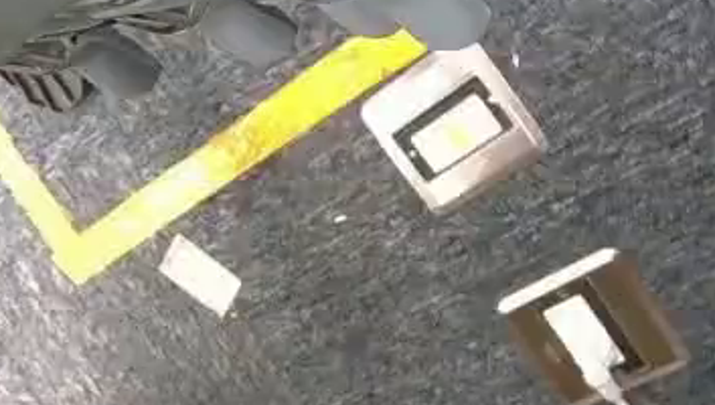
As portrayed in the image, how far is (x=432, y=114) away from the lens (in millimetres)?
728

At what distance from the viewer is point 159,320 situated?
918 mm

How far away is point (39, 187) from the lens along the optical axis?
3.001ft

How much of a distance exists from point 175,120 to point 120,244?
165mm

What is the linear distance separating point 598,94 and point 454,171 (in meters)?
0.13

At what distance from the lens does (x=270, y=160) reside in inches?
31.46

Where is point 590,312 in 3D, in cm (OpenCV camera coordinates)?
(18.9, 9.2, 74.1)

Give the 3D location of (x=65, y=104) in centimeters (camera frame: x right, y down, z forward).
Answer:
(-29.3, -9.9, 84.7)

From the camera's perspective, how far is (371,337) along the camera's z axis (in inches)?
32.49

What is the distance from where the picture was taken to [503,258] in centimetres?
75.2

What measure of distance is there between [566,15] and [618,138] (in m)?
0.10

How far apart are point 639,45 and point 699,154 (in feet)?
0.30

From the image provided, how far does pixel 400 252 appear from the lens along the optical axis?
78.5 centimetres

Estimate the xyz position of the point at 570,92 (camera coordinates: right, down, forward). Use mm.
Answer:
(157, -82, 686)

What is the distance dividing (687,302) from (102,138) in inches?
21.83

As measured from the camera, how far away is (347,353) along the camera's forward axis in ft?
2.76

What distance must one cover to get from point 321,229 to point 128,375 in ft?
1.07

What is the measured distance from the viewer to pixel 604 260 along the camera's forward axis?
2.369ft
